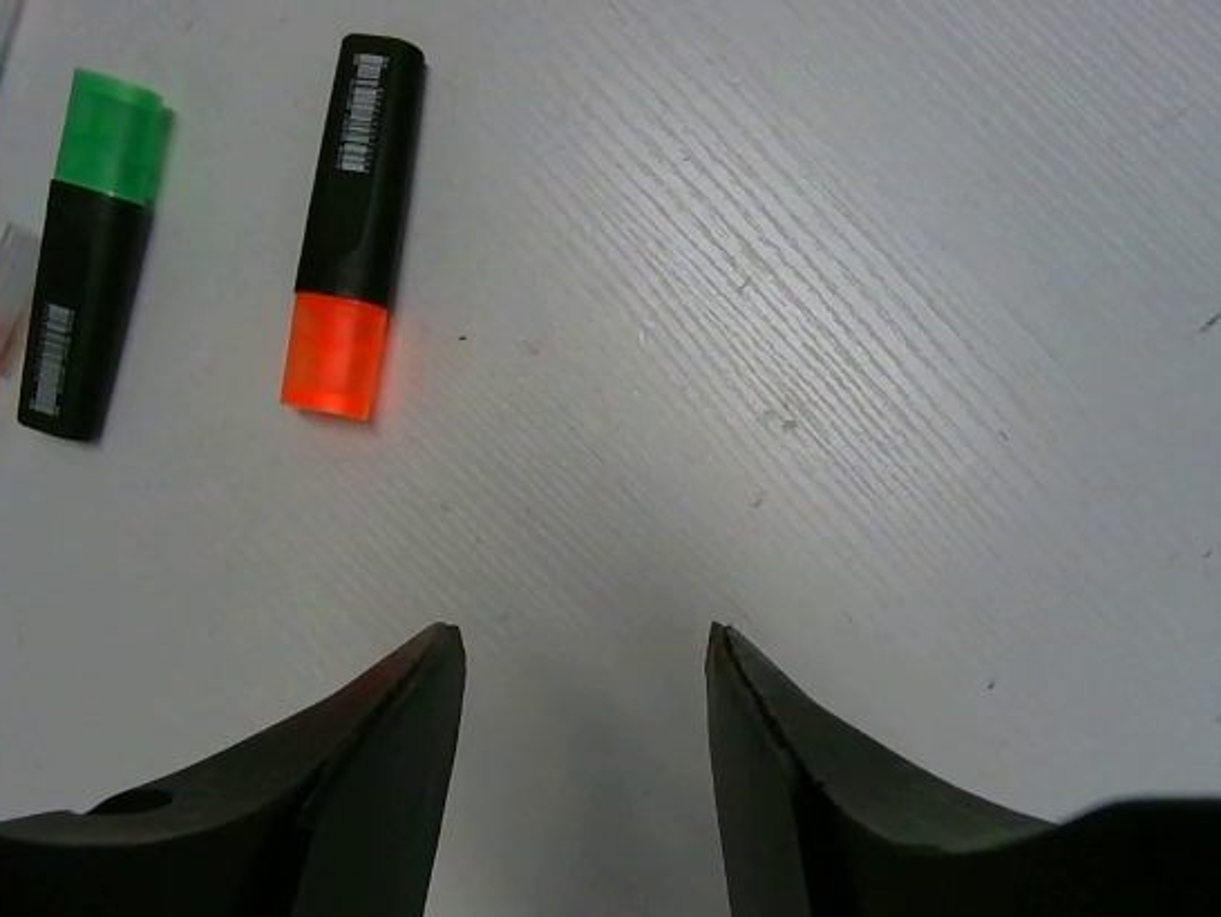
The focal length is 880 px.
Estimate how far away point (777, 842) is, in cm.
9.0
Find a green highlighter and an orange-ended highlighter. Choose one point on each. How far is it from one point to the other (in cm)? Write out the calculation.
Green highlighter: at (119, 121), depth ≈ 24.9 cm
Orange-ended highlighter: at (347, 269), depth ≈ 24.2 cm
Difference in the image plane ≈ 8.2 cm
Depth difference = 24.9 - 24.2 = 0.7 cm
Distance = √(difference in the image plane² + depth difference²) = √(8.2² + 0.7²) = 8.2 cm
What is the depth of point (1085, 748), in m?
0.241
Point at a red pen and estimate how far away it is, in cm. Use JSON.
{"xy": [1, 307], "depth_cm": 26.3}
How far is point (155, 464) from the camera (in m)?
0.270
